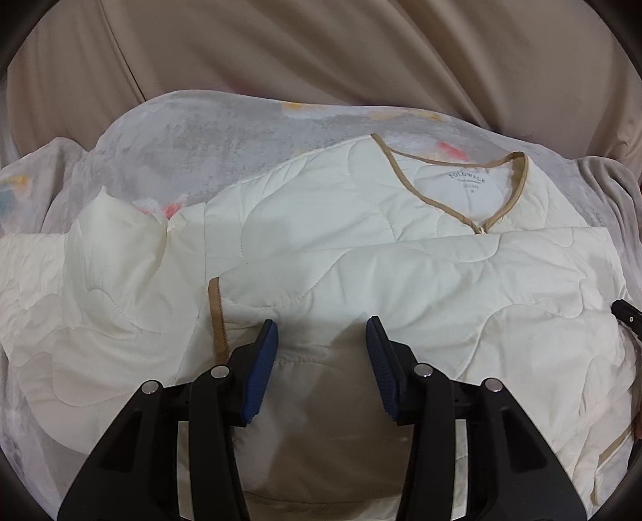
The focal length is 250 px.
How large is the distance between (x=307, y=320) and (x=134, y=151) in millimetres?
316

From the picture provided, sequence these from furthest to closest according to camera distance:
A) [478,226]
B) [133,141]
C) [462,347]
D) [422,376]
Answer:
1. [133,141]
2. [478,226]
3. [462,347]
4. [422,376]

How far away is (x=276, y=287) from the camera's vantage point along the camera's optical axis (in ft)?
0.42

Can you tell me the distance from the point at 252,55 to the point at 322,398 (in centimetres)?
39.7

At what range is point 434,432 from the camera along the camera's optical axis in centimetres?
4.8

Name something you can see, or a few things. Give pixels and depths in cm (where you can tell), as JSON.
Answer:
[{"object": "cream quilted jacket", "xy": [321, 256], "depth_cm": 13.6}, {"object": "beige curtain", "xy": [321, 48]}]

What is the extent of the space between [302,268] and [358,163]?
0.11 m

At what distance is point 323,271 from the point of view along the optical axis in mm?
131

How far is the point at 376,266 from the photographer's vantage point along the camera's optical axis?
13.1cm

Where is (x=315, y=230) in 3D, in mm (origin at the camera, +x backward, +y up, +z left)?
(-161, 21, 3)

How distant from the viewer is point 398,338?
11.2cm

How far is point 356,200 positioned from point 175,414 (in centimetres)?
16.9

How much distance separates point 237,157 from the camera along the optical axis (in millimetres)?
254

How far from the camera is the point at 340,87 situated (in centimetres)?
30.0

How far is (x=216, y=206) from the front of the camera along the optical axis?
169mm

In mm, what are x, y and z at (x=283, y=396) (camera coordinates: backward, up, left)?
(-99, -61, 16)

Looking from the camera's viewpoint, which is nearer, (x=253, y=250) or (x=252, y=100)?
(x=253, y=250)

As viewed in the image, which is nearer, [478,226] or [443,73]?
[478,226]
